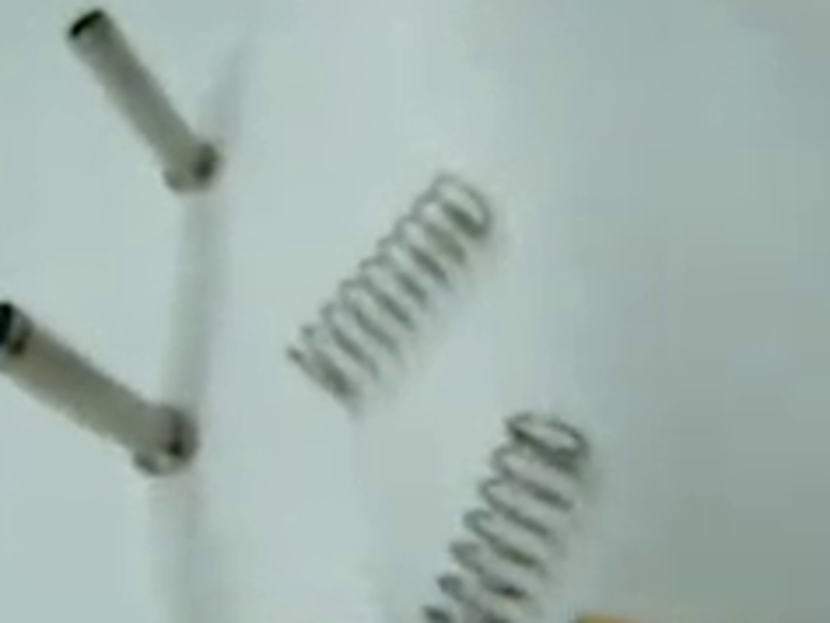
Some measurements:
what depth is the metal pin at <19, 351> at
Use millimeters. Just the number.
107
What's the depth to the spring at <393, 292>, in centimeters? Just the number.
16.2
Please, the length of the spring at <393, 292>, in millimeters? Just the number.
57
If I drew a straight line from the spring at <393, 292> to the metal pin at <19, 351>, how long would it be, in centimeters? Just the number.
8.0
